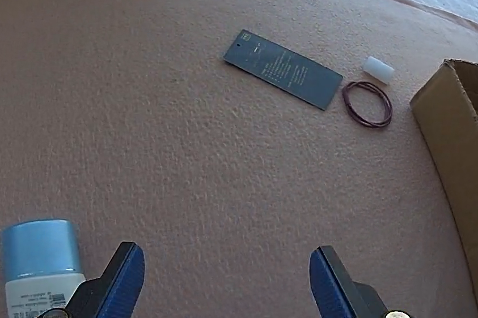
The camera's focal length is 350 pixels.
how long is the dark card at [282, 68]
About 3.8in.
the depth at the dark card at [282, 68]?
About 11.0in.
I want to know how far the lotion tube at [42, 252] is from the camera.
About 5.9in.
